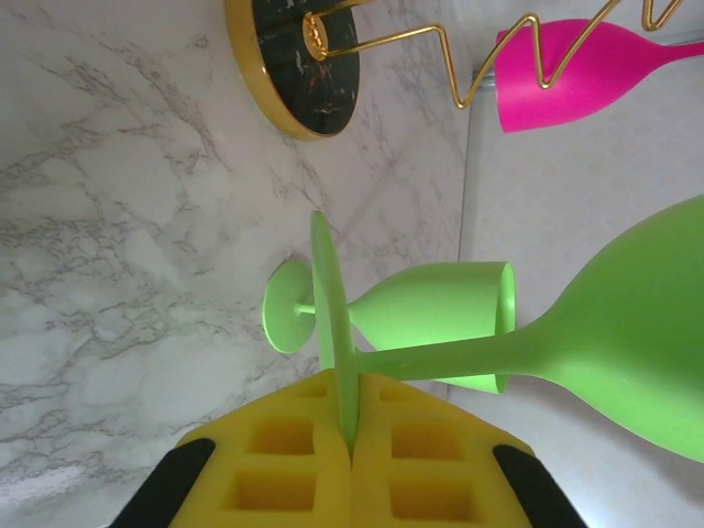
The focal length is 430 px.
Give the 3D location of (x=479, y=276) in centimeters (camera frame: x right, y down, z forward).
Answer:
(7.7, 0.9, 25.8)

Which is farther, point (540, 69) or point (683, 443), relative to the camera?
point (540, 69)

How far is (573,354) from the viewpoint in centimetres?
9.8

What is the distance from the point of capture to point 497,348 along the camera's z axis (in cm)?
10.9

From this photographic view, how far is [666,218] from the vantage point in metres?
0.097

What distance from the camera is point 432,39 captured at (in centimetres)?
65.0

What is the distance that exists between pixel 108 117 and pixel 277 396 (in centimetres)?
19.6

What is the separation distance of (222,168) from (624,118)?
0.803 m

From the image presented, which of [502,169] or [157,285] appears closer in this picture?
[157,285]

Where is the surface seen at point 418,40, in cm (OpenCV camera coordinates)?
(9.5, -31.0, 59.7)

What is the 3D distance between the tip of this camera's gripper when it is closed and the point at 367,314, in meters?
0.198

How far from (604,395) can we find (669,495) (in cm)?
76.7

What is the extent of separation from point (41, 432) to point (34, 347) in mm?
39

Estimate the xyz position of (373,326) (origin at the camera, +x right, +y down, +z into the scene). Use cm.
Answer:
(1.5, 4.3, 28.9)

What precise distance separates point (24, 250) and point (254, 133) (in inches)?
6.60

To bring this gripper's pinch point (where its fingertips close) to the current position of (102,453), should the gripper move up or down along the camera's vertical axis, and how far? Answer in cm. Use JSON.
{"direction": "down", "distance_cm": 6.6}

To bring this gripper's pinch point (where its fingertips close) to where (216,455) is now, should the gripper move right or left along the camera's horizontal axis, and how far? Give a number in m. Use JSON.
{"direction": "left", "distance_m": 0.020}

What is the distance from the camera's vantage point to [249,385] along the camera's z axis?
30.8cm

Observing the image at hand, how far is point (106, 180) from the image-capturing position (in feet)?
0.694

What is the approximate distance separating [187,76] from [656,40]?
2.841 ft

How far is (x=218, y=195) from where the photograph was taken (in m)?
0.278

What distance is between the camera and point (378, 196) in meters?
0.496

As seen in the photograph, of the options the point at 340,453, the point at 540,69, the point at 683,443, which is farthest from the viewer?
the point at 540,69

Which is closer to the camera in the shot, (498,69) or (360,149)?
(498,69)

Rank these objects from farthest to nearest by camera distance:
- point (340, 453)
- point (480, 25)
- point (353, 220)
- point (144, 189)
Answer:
1. point (480, 25)
2. point (353, 220)
3. point (144, 189)
4. point (340, 453)

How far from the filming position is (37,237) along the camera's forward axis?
185mm

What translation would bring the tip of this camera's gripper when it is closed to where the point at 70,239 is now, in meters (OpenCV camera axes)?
(-0.130, -0.040, 0.102)
